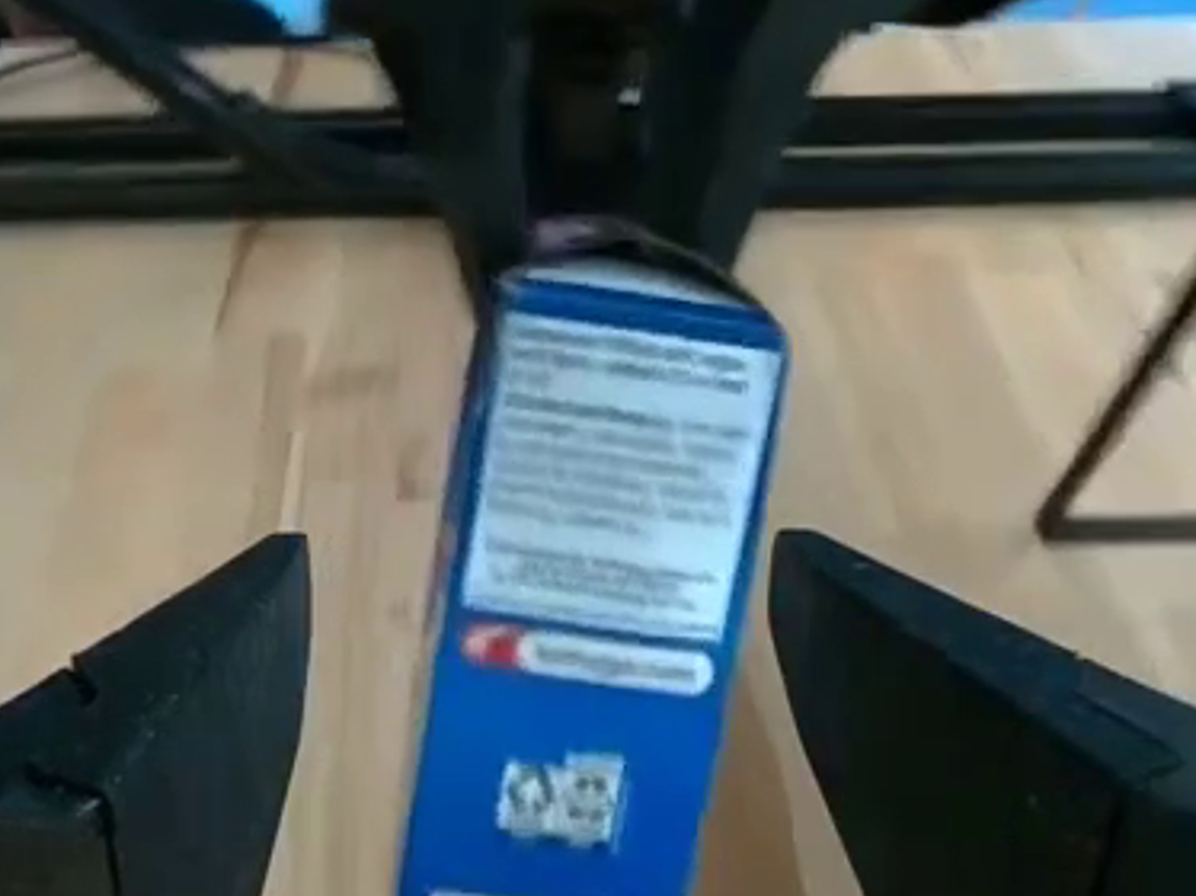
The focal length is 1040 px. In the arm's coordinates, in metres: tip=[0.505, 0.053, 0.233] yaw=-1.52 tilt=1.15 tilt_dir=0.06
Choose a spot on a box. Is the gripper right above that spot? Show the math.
Box: at (593, 555)
Spot straight below the gripper: (541, 770)
Error right in the picture ≈ 0.008 m
Error up in the picture ≈ 0.020 m
Picture right, in the arm's axes = (cos(yaw), sin(yaw)) = (cos(-1.52), sin(-1.52)) = (0.051, -0.999)
Picture up, in the arm's axes = (-sin(yaw), cos(yaw)) = (0.999, 0.051)
Move = error right * picture right + error up * picture up = 0.008 * (0.051, -0.999) + 0.020 * (0.999, 0.051) = (0.020, -0.007) m
Goal = tip + move = (0.505, 0.053) + (0.020, -0.007) = (0.525, 0.046) m
Length of the move = sqrt(0.020^2 + (-0.007)^2) = 0.021 m
Lined up (within 0.02 m)? 0.021 >= 0.02, so no
